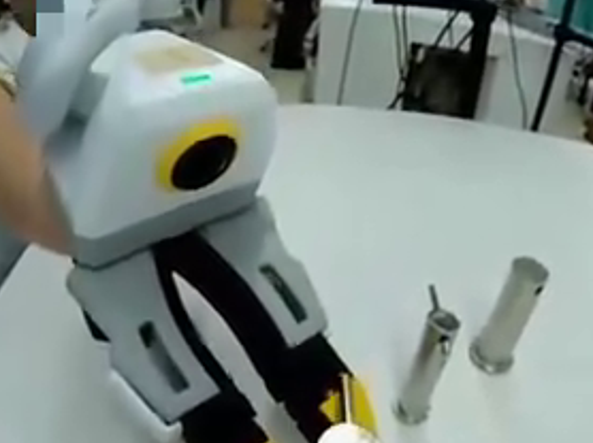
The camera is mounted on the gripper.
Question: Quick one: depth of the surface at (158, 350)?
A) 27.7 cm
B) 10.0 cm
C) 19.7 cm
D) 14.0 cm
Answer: D

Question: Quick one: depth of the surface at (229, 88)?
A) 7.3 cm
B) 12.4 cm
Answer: B

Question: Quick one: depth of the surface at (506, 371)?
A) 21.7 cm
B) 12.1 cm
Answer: A

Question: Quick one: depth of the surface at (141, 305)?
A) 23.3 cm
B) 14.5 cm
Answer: B

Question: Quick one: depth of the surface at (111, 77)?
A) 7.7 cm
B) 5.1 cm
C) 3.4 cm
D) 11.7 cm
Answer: D

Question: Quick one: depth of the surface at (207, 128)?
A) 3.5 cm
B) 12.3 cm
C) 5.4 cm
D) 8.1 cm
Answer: B

